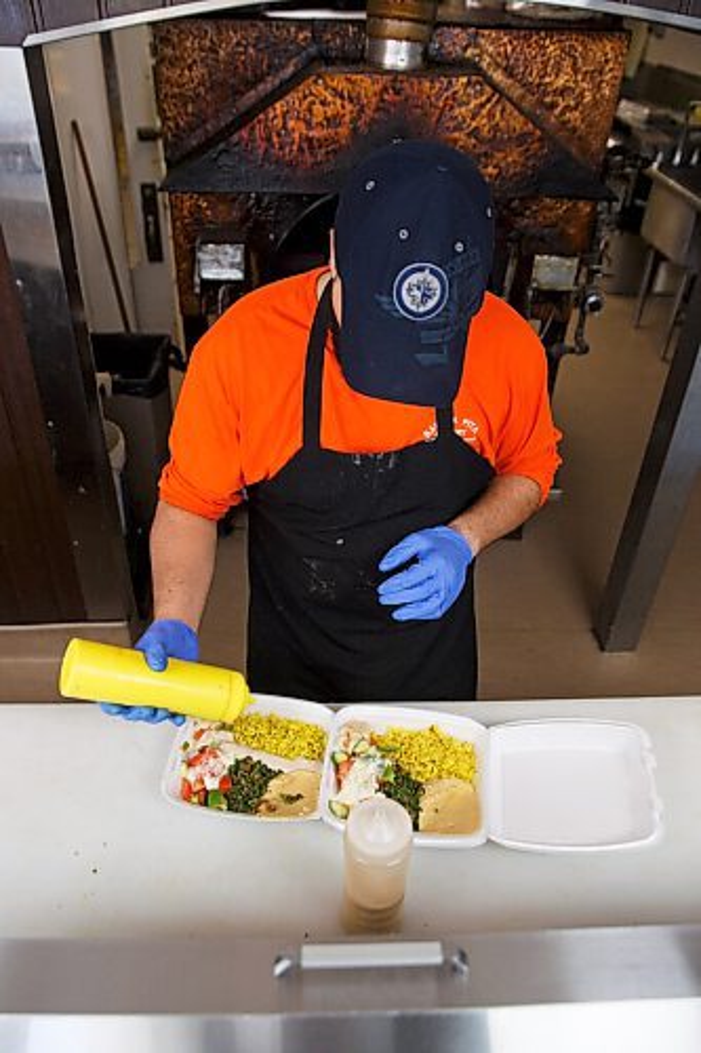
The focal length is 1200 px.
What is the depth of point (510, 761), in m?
1.38
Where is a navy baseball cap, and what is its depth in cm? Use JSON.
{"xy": [411, 270], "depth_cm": 129.0}
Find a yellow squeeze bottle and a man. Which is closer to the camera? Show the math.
Yellow squeeze bottle: at (152, 685), depth ≈ 117.6 cm
Man: at (361, 445), depth ≈ 149.0 cm
Comparison: 117.6 < 149.0
Closer: yellow squeeze bottle
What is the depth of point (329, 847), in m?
1.28
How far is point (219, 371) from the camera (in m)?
1.44
